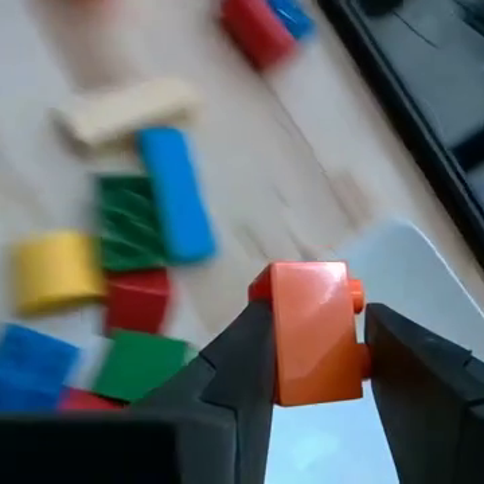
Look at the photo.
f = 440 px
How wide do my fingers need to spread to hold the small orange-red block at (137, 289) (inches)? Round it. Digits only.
1
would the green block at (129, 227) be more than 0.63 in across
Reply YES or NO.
YES.
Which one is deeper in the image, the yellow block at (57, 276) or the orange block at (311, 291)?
yellow block
